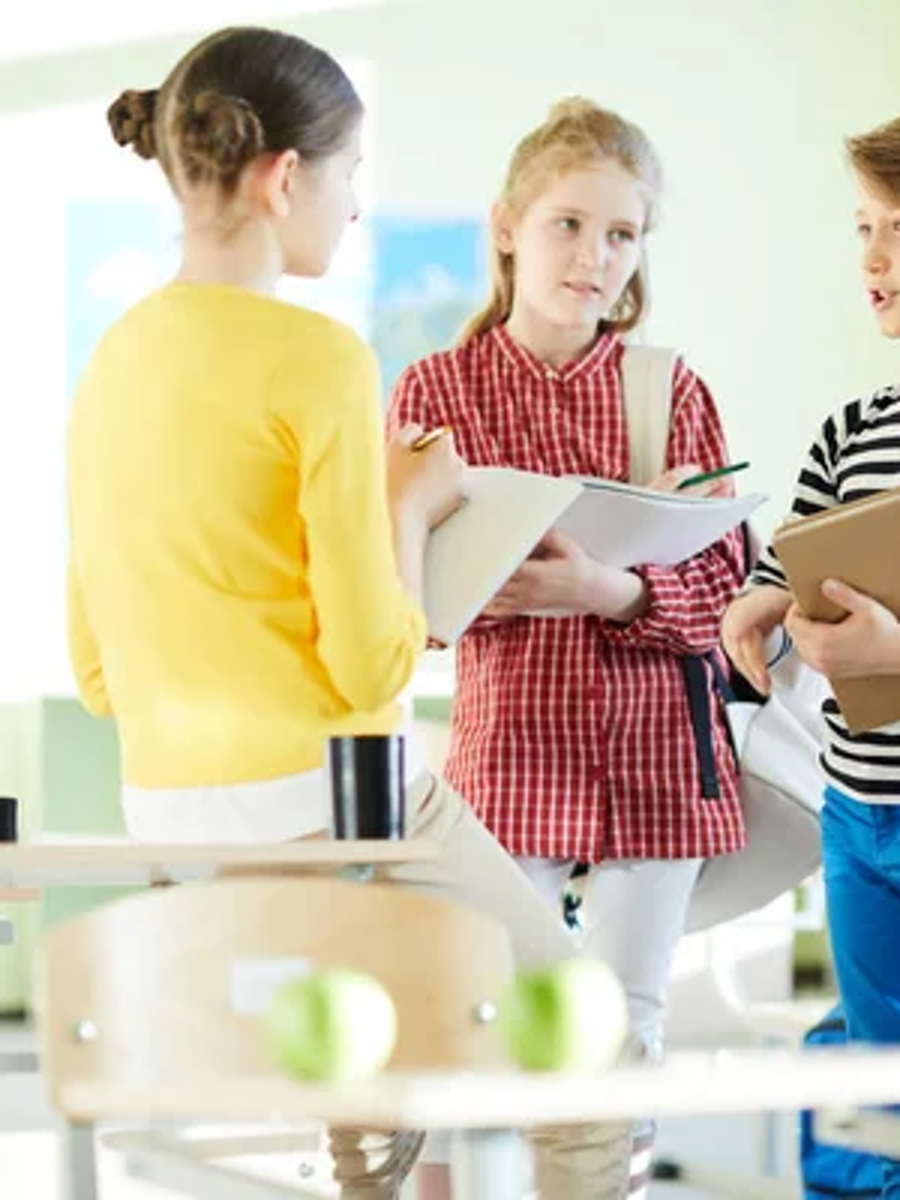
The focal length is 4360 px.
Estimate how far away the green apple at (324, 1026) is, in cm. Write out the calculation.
Opposite edges: (266, 1026), (398, 1026)
True size: about 8.0 cm
Size in the image = 398 - 266 = 132 px
Distance = focal length * true size / size in the image = 4360 * 8.0 / 132 = 264.2 cm
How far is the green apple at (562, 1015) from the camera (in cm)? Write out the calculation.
Opposite edges: (498, 1016), (627, 1016)
True size: about 8.0 cm
Size in the image = 627 - 498 = 129 px
Distance = focal length * true size / size in the image = 4360 * 8.0 / 129 = 270.4 cm
